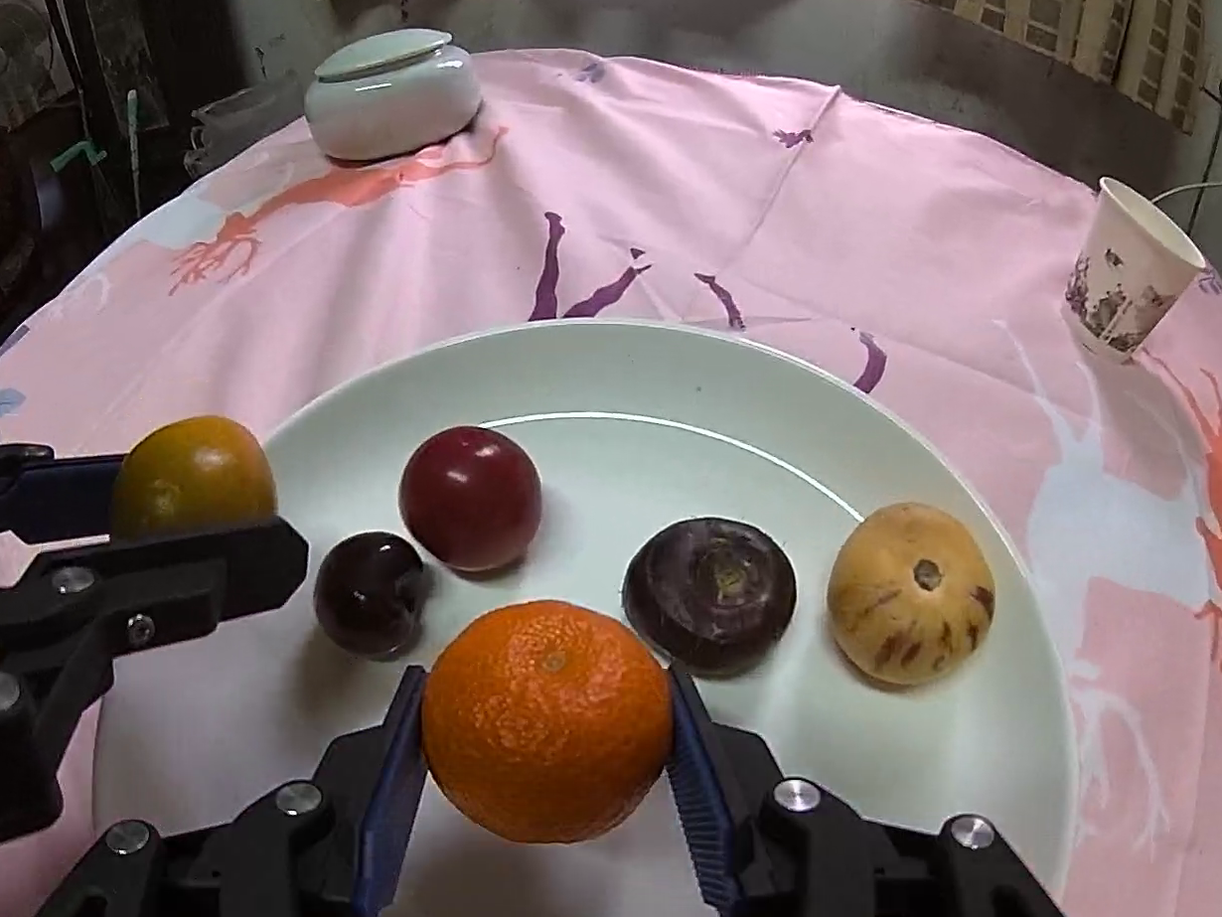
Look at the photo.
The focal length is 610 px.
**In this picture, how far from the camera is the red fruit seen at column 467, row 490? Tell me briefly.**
6.0 in.

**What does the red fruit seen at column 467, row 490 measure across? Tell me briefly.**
Approximately 1.5 in.

